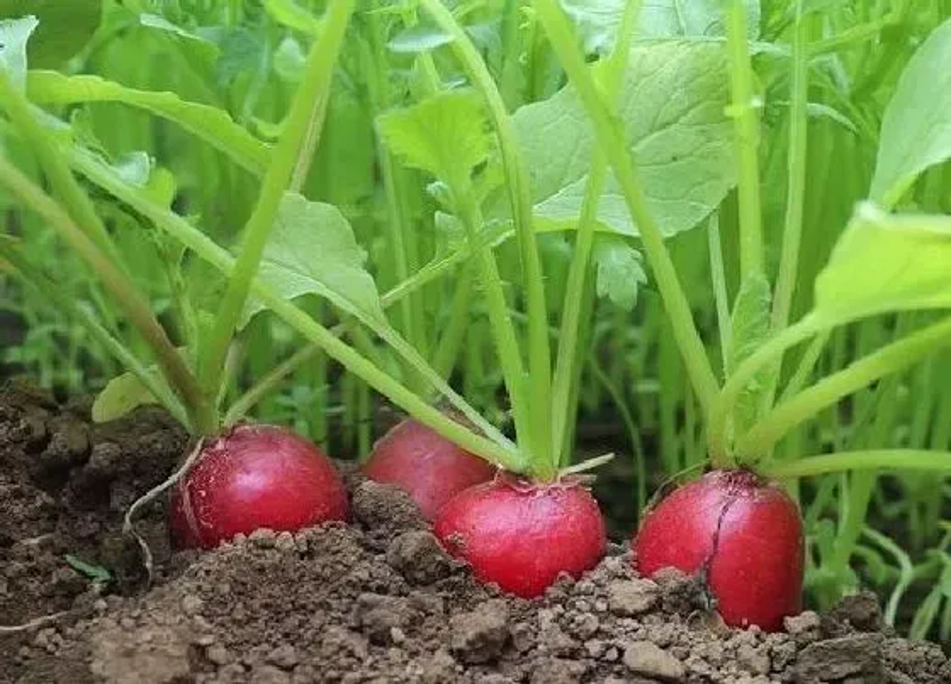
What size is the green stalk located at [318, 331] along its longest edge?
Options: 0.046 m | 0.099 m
0.099 m
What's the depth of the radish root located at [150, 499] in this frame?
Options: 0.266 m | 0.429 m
0.429 m
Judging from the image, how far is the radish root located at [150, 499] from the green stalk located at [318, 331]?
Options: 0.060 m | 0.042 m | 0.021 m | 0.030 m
0.060 m
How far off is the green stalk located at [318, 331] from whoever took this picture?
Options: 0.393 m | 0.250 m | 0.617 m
0.393 m
